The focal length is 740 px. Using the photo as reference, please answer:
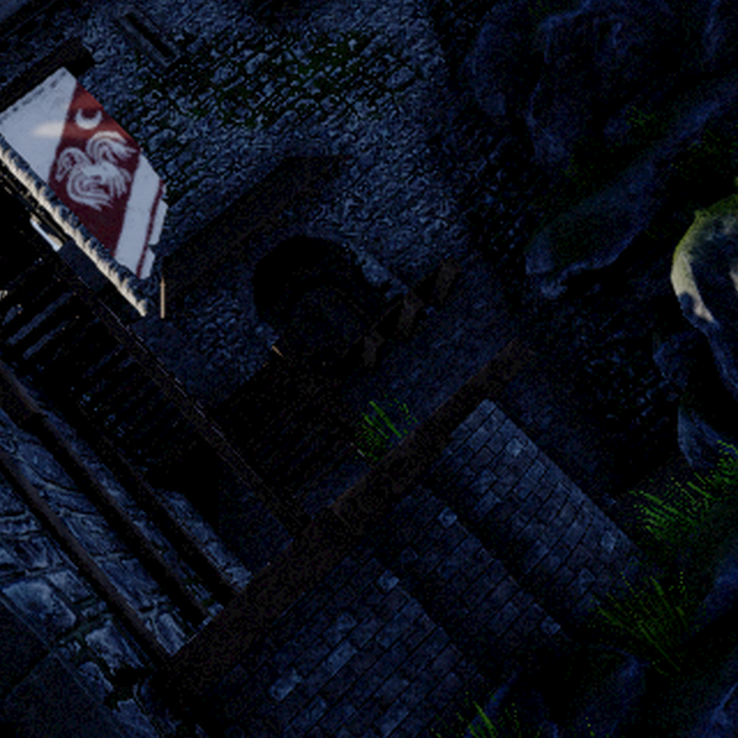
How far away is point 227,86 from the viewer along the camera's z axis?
789 inches

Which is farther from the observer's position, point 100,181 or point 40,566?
point 100,181

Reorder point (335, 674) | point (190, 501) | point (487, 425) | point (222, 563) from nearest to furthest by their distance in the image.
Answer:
1. point (335, 674)
2. point (487, 425)
3. point (222, 563)
4. point (190, 501)

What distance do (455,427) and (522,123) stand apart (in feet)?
38.4

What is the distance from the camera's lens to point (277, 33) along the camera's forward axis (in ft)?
66.2

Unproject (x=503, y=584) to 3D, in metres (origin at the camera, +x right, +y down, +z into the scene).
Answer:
(1.40, 2.26, 8.07)

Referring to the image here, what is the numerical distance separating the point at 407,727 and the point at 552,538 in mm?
2595

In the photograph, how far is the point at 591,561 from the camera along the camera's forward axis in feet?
28.4

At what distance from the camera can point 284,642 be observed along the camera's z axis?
24.9 ft

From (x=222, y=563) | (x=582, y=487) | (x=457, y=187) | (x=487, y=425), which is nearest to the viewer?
(x=487, y=425)

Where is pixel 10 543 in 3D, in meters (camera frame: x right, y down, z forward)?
(-3.22, 1.54, 6.55)

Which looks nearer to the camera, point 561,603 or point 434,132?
point 561,603

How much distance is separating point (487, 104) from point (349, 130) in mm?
3883

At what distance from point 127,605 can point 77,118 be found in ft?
18.2

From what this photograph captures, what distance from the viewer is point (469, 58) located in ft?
59.7

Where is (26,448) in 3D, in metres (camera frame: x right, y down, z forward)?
(-4.29, 0.97, 9.06)

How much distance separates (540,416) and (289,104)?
10.7 metres

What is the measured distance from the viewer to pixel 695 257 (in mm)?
11897

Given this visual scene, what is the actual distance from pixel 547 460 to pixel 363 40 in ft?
50.4

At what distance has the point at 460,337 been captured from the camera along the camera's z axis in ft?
61.5

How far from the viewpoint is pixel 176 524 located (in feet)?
39.4

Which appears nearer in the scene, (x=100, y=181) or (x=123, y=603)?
(x=123, y=603)

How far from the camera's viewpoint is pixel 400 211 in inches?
767
